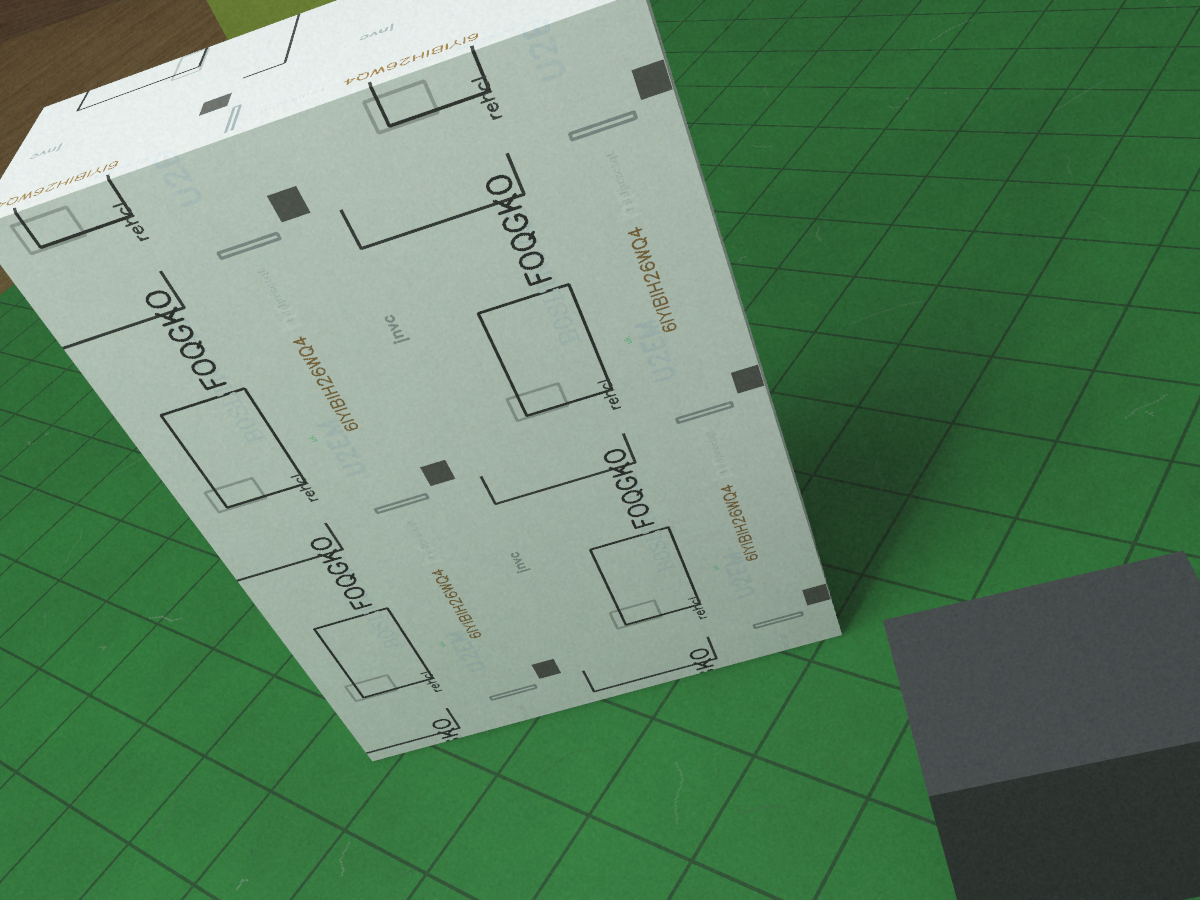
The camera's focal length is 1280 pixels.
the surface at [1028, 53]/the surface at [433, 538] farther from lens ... surface at [1028, 53]
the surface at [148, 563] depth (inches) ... 20.8
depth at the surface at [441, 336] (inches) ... 12.1
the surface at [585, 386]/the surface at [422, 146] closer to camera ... surface at [422, 146]
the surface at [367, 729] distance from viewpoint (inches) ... 15.7
